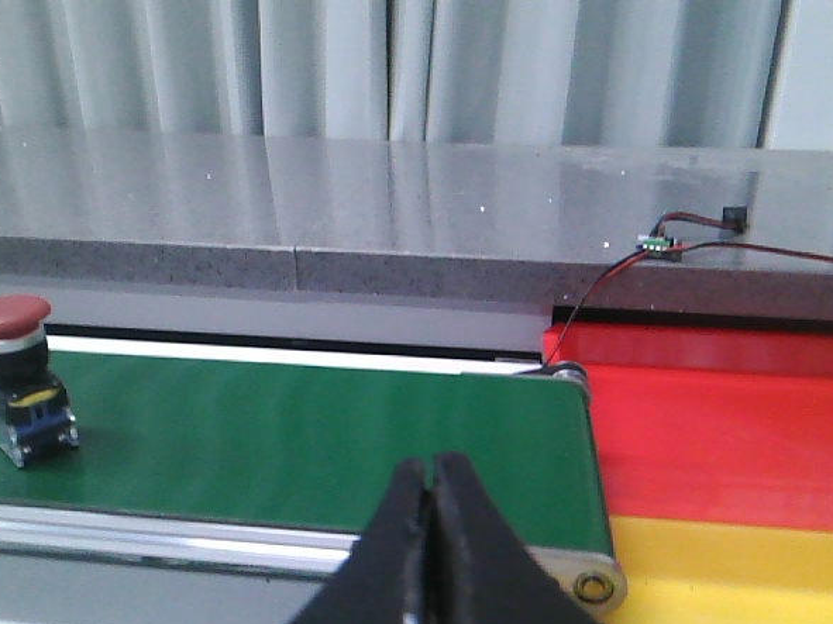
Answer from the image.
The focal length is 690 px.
Query: Along the gripper's pointing direction, how far is the fingertip plane from the red button at x=9, y=317?
Result: roughly 209 mm
Query: The red button at x=9, y=317 right of the gripper? True or false?
Result: false
